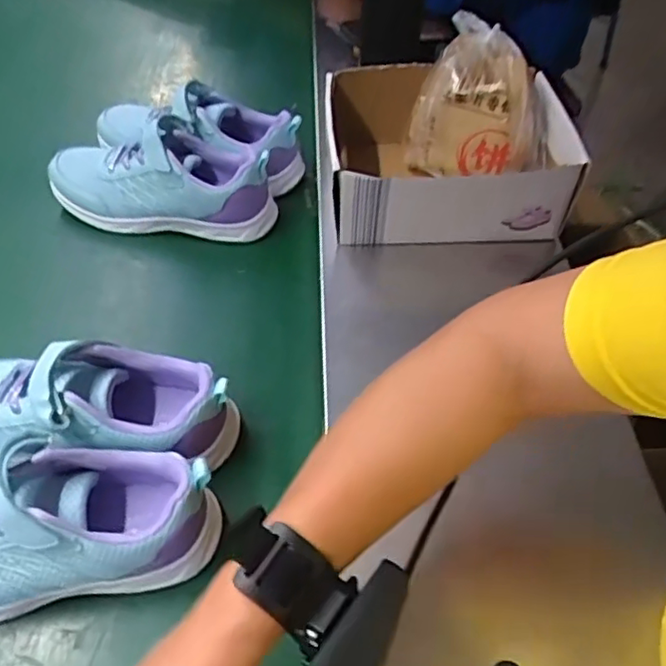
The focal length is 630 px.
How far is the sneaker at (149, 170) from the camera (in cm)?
65.8
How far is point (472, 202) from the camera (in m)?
0.600
